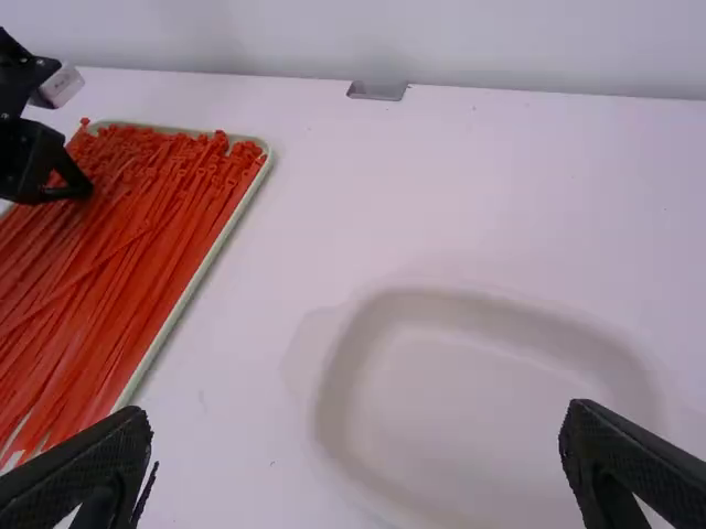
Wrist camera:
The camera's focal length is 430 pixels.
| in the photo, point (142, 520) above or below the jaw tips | below |
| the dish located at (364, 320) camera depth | 290 mm |
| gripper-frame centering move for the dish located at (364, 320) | 5 mm right and 84 mm down |
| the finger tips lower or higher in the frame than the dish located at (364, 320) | lower |
